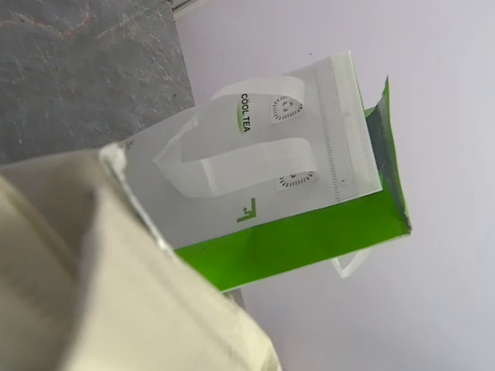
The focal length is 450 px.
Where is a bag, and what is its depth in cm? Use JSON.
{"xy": [264, 177], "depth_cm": 28.9}
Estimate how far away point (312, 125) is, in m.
0.315
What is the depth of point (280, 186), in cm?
30.8
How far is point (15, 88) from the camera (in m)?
0.397
